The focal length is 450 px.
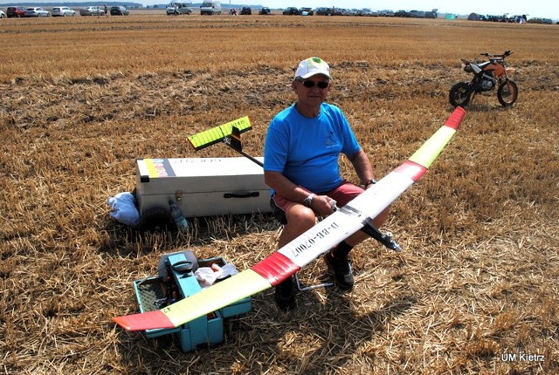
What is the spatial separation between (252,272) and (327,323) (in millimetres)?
964

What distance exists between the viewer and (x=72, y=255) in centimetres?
404

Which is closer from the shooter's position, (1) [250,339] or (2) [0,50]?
(1) [250,339]

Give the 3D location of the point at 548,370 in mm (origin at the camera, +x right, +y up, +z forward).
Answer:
(1757, -1193, 2918)

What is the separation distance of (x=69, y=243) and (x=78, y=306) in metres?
0.95

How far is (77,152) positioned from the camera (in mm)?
6457

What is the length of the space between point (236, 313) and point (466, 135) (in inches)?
242

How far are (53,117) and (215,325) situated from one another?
6.67 m

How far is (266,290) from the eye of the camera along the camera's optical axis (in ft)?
12.2

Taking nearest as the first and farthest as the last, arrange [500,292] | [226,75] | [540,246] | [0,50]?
1. [500,292]
2. [540,246]
3. [226,75]
4. [0,50]

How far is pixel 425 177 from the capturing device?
590 cm

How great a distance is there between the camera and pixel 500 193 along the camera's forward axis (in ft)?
18.0

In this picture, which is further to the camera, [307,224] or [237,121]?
[237,121]

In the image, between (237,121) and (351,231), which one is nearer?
(351,231)

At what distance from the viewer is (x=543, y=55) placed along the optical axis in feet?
59.9

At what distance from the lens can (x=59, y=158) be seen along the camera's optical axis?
6137mm

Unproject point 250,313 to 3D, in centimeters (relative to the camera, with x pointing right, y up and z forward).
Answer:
(-22, -97, 343)

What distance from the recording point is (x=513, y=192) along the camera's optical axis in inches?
217

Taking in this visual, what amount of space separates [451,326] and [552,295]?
3.36 feet

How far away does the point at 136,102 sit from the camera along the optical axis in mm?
9148

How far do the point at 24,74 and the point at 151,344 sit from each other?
31.4 ft

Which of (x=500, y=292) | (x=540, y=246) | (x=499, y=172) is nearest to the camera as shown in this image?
(x=500, y=292)

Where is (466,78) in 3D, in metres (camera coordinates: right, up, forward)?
(5.51, 3.22, 13.16)
